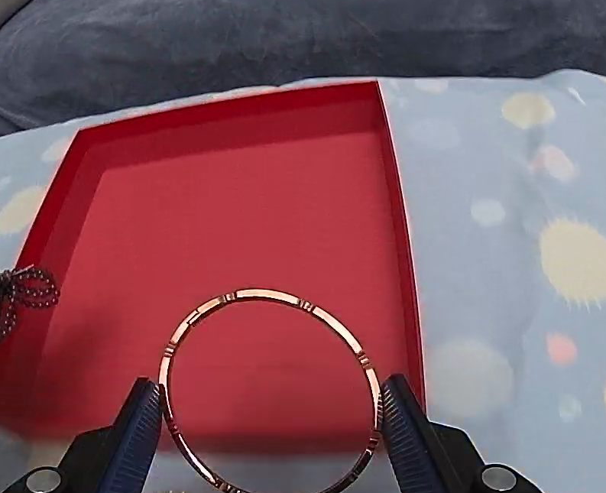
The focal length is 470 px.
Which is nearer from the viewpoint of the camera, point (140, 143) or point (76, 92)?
point (140, 143)

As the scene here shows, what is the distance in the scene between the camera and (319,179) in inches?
13.08

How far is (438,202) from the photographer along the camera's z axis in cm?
30.4

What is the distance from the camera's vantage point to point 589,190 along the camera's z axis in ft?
0.945

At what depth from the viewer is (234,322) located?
0.889 feet

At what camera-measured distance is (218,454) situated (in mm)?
223

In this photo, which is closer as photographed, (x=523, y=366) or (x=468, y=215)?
(x=523, y=366)

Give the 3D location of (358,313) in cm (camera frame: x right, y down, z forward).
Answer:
(3.1, 3.7, 26.2)

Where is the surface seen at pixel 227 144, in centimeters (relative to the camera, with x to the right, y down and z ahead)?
(-5.8, -8.0, 36.3)

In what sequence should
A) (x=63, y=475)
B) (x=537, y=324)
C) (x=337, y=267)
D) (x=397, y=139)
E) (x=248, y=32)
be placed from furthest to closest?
(x=248, y=32) > (x=397, y=139) > (x=337, y=267) > (x=537, y=324) > (x=63, y=475)

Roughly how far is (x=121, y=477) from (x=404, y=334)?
19.2cm

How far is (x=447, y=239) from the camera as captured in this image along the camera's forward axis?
0.285 meters

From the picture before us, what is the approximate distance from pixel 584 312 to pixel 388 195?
147mm

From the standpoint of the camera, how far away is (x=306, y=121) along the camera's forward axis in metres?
0.346

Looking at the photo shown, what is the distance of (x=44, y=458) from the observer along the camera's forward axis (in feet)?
0.761

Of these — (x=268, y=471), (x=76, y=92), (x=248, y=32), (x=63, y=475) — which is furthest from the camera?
(x=76, y=92)

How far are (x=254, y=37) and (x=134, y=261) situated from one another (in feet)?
1.892

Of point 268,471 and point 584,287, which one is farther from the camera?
point 584,287

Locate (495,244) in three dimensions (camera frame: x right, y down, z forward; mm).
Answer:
(119, -2, 276)

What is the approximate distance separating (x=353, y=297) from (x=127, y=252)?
0.163 meters

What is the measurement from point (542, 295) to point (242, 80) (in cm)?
69.5

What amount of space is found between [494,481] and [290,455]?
0.545ft

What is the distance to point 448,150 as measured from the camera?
13.11 inches
